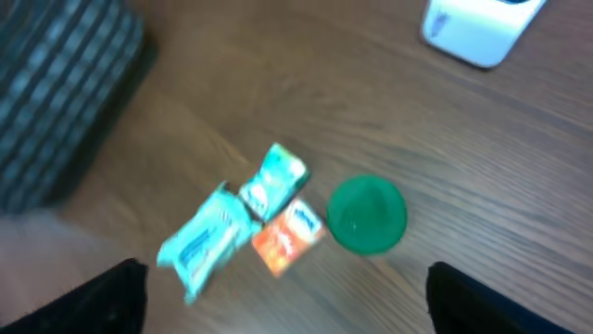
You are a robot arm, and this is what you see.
Measured sideways from the fingers, the position of the white scanner is 0.175 m to the right.
Centering the tool tip on the green-lidded jar calls for a sideways translation of 0.059 m to the right.
Measured along the approach axis, the fingertips are short of the green-lidded jar by 0.136 m.
The small teal packet seen at (275,173) lies to the gripper's left.
From the fingertips, the distance to the orange packet seen at (290,238) comes to 0.224 m.
The teal wipes pack lies ahead of the gripper tips, along the gripper axis, by 0.209 m.
